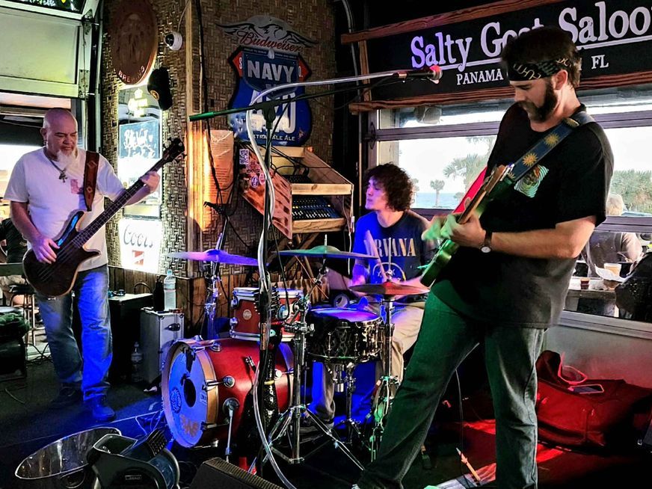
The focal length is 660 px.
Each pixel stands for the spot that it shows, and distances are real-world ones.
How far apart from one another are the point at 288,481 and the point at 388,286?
1.06m

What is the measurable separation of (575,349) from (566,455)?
107 centimetres

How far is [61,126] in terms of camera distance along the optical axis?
4246mm

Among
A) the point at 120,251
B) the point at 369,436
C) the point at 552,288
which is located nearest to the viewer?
the point at 552,288

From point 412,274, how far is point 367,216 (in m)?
0.53

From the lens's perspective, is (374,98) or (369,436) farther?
(374,98)

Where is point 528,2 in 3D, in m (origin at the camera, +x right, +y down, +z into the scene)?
(1.38, -1.65, 4.49)

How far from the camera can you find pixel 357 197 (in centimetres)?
597

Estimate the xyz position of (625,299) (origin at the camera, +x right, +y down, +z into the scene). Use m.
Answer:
(2.02, 0.37, 4.42)

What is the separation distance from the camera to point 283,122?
561 centimetres

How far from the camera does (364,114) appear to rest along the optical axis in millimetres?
5832

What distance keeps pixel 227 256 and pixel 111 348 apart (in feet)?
4.60

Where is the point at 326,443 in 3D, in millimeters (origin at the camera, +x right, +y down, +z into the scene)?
(2, 1084, 3596)

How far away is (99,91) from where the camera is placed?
616cm

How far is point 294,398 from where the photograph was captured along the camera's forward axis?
11.4 ft

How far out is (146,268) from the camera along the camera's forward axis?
223 inches

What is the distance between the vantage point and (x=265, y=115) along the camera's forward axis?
2.63 m

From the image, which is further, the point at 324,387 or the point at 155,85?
the point at 155,85

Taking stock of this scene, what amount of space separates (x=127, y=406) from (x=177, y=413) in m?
0.84

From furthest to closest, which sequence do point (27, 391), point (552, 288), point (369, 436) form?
point (27, 391) → point (369, 436) → point (552, 288)

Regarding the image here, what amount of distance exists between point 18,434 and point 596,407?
3.44m

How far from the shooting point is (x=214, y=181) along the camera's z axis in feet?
16.9

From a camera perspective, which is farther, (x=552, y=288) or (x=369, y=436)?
(x=369, y=436)
